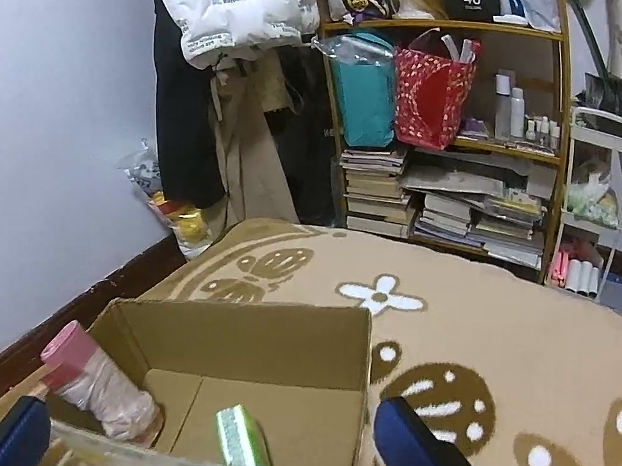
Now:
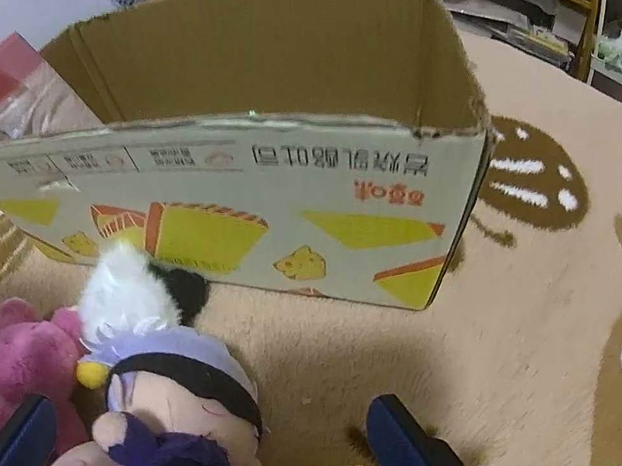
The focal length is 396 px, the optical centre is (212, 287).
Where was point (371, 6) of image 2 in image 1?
[327, 322]
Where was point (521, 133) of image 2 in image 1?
[449, 376]
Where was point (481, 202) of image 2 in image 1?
hidden
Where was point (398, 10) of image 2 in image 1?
[346, 325]
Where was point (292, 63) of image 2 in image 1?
[271, 352]
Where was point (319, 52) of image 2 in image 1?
[290, 347]
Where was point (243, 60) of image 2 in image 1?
[237, 347]
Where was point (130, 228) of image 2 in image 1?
out of view
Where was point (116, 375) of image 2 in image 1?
out of view
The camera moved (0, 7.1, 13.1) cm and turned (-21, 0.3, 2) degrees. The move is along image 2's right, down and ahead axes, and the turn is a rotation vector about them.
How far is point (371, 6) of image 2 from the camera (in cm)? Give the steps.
Same point in image 1: (327, 322)
Lens distortion: too large to triangulate
Depth by eye ≈ 16.7 cm
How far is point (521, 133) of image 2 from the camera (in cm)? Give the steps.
Same point in image 1: (449, 376)
Lens distortion: too large to triangulate
Depth by eye ≈ 21.5 cm
